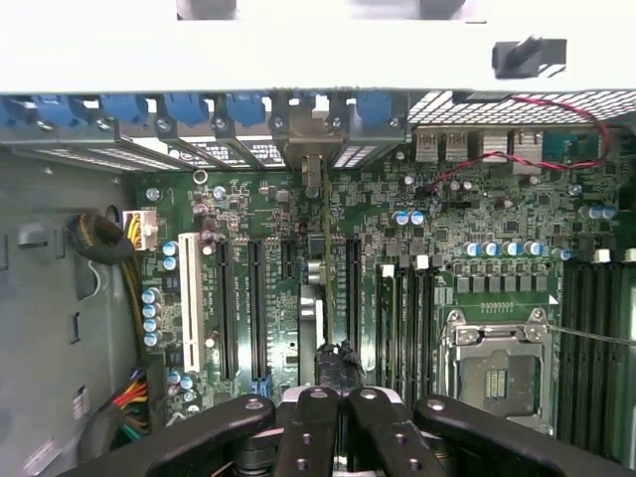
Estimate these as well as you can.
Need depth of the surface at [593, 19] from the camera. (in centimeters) Looks like 9.8 cm.
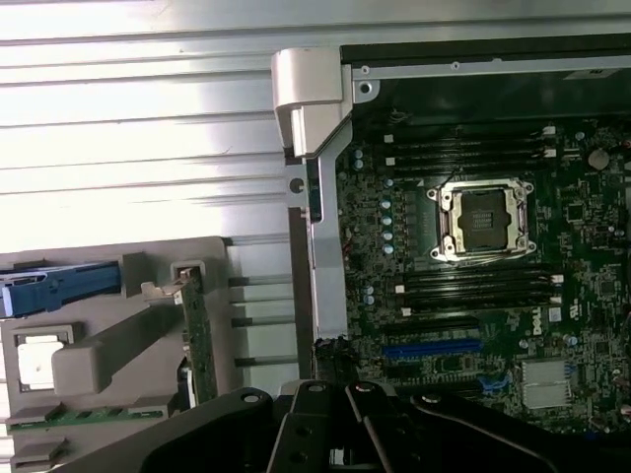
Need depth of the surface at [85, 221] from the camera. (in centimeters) Looks like 37.1 cm.
